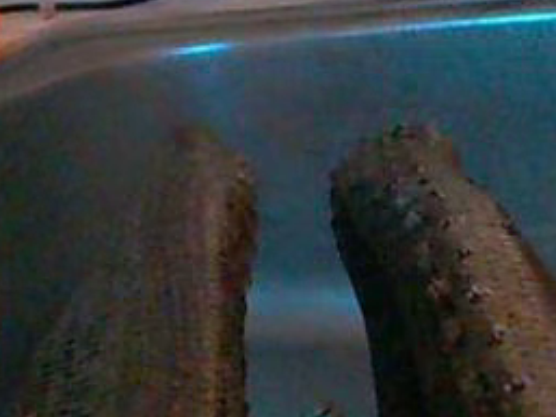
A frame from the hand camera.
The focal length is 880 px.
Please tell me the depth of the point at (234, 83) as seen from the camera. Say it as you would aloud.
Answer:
Forty-six centimetres.
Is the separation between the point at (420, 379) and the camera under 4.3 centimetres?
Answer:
No.
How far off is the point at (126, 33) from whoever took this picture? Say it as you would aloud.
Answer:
Forty-nine centimetres.
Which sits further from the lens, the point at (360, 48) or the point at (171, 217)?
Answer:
The point at (360, 48).
